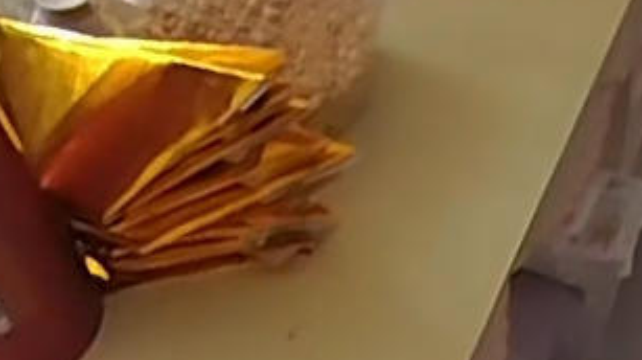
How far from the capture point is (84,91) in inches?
20.95

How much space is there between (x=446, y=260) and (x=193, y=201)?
136 millimetres

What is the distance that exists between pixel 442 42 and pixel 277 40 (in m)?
0.10

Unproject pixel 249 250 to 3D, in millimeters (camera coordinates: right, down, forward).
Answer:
(-33, 33, 572)

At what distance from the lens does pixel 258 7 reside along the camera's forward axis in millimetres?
611

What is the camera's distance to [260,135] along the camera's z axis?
0.51 metres

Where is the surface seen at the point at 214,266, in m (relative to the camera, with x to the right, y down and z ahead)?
(-0.050, 0.041, 0.581)

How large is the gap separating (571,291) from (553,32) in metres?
0.33

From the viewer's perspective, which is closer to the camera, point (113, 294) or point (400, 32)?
point (113, 294)

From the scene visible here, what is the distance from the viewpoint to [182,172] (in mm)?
527

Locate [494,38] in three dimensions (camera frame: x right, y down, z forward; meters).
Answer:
(0.097, -0.079, 0.661)

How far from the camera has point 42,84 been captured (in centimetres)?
54.8

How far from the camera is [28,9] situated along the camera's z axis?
69.9 cm

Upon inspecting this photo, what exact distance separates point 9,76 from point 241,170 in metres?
0.12

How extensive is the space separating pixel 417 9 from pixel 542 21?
74 mm

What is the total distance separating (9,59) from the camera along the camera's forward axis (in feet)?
1.84

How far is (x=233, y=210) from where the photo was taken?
0.54m

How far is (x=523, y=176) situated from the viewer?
0.62 metres

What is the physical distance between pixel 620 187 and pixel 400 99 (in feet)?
1.25
